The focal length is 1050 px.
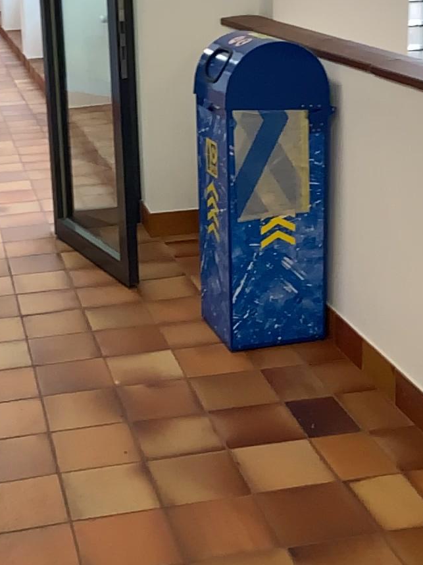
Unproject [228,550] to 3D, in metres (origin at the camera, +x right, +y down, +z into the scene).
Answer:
(0.04, 0.65, 2.63)

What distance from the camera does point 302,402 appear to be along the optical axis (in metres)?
3.38

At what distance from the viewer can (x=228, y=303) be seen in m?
3.70

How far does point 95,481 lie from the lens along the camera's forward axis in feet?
9.65

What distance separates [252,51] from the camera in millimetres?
3517

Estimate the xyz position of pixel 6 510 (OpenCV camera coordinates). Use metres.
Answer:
(-0.54, 0.60, 2.80)

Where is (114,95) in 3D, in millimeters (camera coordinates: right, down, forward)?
(-392, -759, 4222)

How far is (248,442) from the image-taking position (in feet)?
10.3

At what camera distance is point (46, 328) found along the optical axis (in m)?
4.01

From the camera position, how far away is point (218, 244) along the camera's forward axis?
3.64m

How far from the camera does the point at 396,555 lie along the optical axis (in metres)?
2.59

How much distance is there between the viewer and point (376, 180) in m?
3.29

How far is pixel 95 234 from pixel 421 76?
227cm
